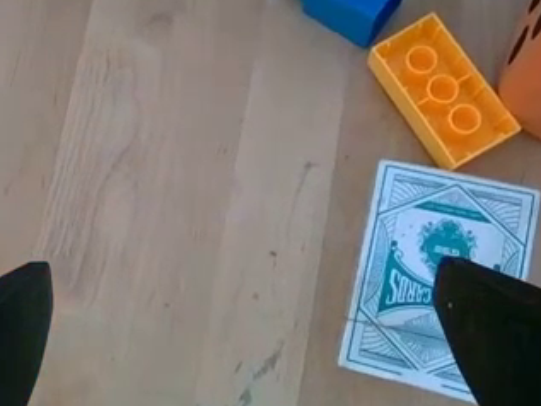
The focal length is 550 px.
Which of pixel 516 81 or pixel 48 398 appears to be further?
pixel 48 398

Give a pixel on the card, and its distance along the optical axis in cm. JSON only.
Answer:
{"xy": [398, 278], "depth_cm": 24.2}

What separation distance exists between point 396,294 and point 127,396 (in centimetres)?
13.2

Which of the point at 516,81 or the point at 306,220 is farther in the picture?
the point at 306,220

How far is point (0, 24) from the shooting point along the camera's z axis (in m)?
0.289

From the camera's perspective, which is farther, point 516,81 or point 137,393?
point 137,393

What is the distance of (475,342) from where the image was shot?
0.100m

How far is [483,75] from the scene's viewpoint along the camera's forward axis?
27.3cm

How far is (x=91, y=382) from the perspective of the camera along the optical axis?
0.260 metres

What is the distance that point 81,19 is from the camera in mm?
288

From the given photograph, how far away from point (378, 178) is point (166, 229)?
0.102 metres

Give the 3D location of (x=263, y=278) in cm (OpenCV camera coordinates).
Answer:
(-0.4, 3.5, 26.4)

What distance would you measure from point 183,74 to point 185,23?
0.029 m

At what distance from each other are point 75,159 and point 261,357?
0.135m

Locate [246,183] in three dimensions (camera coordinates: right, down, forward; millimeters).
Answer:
(-13, -10, 271)

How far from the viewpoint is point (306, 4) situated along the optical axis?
27.2 centimetres

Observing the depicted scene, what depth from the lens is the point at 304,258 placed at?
264mm

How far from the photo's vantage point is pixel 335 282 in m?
0.262
